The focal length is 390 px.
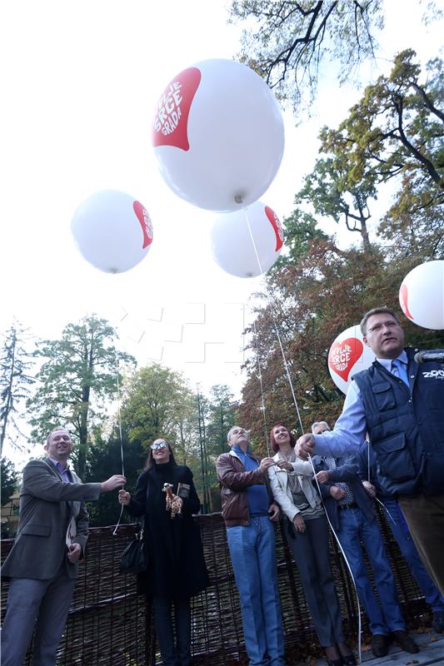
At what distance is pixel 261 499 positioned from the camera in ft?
9.37

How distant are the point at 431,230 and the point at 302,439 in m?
10.6

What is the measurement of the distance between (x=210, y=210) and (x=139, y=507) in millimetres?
2198

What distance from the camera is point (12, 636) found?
2057mm

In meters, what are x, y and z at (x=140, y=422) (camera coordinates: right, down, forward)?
(-3.89, 4.27, 18.75)

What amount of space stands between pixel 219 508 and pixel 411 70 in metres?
24.4

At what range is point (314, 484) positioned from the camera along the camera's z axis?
3033mm

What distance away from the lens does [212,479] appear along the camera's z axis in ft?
72.3

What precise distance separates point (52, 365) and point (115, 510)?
25.2 feet

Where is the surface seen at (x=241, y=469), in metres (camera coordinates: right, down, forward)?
(0.15, 1.02, 2.94)

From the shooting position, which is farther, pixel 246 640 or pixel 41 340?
pixel 41 340

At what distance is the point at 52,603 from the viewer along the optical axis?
2277 millimetres

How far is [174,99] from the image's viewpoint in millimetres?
2504

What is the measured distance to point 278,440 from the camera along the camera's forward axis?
3.16 metres

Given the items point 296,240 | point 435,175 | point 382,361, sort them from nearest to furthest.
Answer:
point 382,361
point 435,175
point 296,240

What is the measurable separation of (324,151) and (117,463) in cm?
1444

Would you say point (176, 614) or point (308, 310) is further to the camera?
point (308, 310)

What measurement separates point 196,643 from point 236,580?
21.0 inches

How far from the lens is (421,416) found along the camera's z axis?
1.48 meters

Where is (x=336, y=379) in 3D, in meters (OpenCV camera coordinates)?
(1.48, 0.60, 5.07)

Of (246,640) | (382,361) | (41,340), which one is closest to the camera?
(382,361)

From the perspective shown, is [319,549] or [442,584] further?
[319,549]

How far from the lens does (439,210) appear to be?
1001 centimetres
